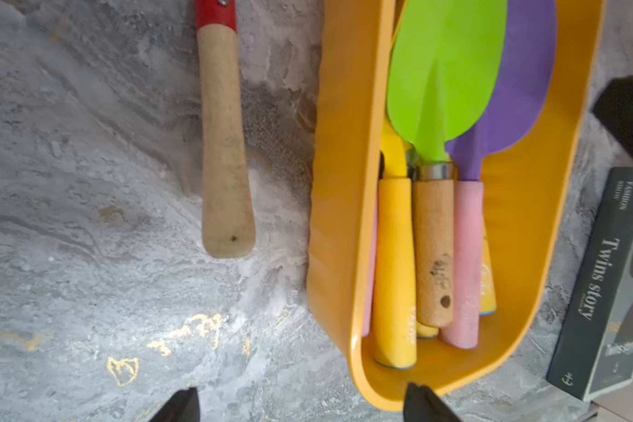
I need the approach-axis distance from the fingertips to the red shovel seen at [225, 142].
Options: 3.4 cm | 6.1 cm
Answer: 6.1 cm
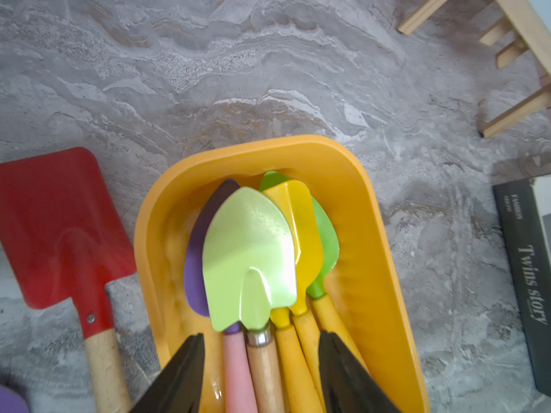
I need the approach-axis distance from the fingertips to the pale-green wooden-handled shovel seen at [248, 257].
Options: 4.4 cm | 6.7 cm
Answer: 6.7 cm
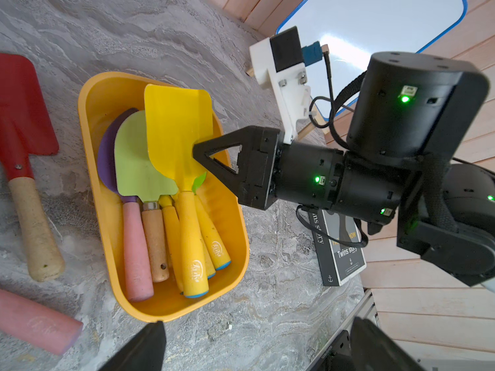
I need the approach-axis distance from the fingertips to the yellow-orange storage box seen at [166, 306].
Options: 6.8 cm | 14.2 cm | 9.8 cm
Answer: 9.8 cm
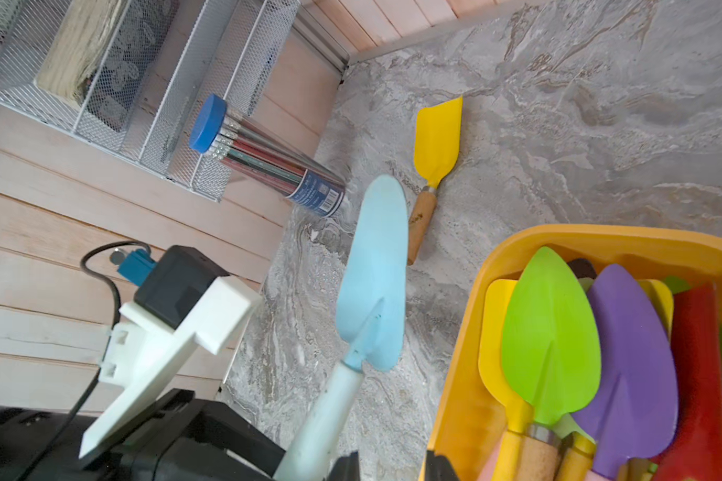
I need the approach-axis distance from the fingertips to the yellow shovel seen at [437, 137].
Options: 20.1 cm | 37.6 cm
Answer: 37.6 cm
